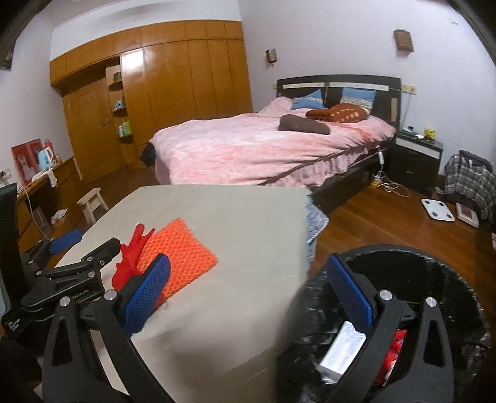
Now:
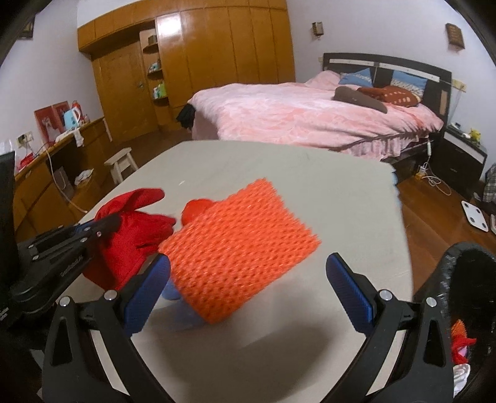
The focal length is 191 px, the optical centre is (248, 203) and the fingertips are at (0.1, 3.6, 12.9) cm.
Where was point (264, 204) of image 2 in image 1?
[178, 236]
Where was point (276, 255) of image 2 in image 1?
[183, 269]
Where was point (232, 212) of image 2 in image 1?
[156, 243]
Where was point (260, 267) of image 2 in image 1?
[171, 278]
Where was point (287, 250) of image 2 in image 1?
[191, 265]
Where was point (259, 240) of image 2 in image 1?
[172, 260]
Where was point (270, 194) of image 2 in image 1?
[182, 229]
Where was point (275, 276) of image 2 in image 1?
[182, 283]
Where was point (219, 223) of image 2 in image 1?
[147, 251]
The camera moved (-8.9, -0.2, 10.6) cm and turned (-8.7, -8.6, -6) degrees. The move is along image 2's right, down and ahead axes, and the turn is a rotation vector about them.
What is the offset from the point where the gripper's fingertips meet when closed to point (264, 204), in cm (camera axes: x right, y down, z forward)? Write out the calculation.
Same point in image 1: (178, 236)
Lens distortion: too large to triangulate
Depth by eye ~ 20.3 cm
Right of the camera = (x - centre x) * depth / focal length = (264 - 248) * 20.3 / 191 = 1.7 cm
Down from the camera = (y - centre y) * depth / focal length = (204 - 203) * 20.3 / 191 = 0.1 cm
From the fingertips = (right, down, depth) - fingertips = (1.7, 0.1, 20.3) - (0.1, 3.6, 12.9) = (1.6, -3.5, 7.4) cm
Between the fingers? no
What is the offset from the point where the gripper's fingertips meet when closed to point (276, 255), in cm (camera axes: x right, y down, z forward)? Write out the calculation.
Same point in image 1: (183, 269)
Lens distortion: too large to triangulate
Depth by eye ~ 17.6 cm
Right of the camera = (x - centre x) * depth / focal length = (276 - 248) * 17.6 / 191 = 2.6 cm
Down from the camera = (y - centre y) * depth / focal length = (255 - 203) * 17.6 / 191 = 4.8 cm
From the fingertips = (right, down, depth) - fingertips = (2.6, 4.8, 17.6) - (0.1, 3.6, 12.9) = (2.5, 1.2, 4.7) cm
Between the fingers? no
